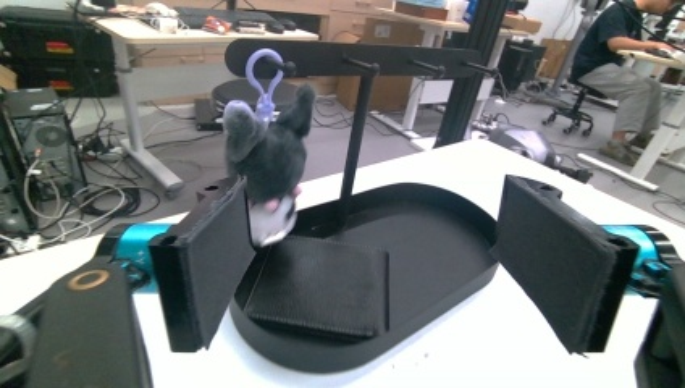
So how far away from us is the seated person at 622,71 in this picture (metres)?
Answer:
2.586m.
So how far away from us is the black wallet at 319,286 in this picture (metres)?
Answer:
0.304m.
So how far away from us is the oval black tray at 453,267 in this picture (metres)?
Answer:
0.362m.
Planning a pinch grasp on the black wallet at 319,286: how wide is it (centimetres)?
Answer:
I'd estimate 11.3cm.
